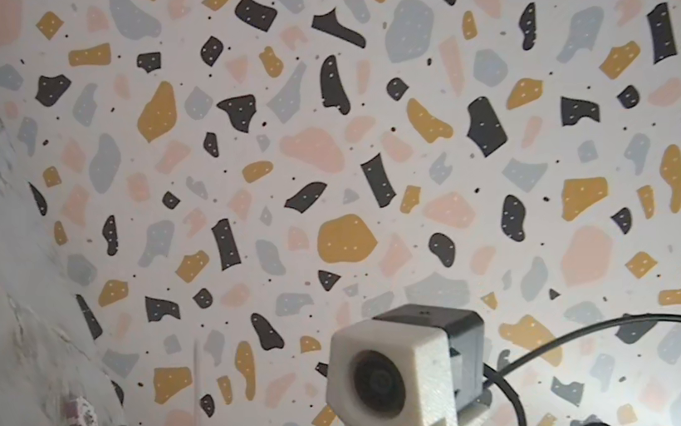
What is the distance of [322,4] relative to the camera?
666 mm

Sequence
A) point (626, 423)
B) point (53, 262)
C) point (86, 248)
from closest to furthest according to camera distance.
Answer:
point (53, 262) → point (86, 248) → point (626, 423)

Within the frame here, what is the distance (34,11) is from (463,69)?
47.3cm

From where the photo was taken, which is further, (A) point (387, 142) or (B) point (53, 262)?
(A) point (387, 142)

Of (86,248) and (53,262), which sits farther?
(86,248)

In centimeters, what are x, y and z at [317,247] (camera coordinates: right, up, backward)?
(-3.0, -3.9, -65.9)

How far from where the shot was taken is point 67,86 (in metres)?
0.619

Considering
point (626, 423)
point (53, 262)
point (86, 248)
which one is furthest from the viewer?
point (626, 423)

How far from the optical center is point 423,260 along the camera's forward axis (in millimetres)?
674

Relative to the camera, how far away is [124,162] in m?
0.627

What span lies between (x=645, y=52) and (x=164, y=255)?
21.23 inches

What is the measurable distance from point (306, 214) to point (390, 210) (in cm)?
9.3

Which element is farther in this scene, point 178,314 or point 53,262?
point 178,314

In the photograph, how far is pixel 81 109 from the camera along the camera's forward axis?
62.0 centimetres

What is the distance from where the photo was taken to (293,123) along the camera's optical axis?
2.159 feet

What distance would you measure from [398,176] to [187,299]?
269 millimetres

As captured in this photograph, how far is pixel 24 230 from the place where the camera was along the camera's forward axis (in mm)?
479

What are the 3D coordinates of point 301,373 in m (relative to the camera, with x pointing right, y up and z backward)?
(-0.046, -0.177, -0.652)

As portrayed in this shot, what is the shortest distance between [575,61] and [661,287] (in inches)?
9.54

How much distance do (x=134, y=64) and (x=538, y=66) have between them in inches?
16.95

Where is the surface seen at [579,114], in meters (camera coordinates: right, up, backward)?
(0.236, 0.086, -0.704)

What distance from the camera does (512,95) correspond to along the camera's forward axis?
0.695 meters

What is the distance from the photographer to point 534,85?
0.698 m
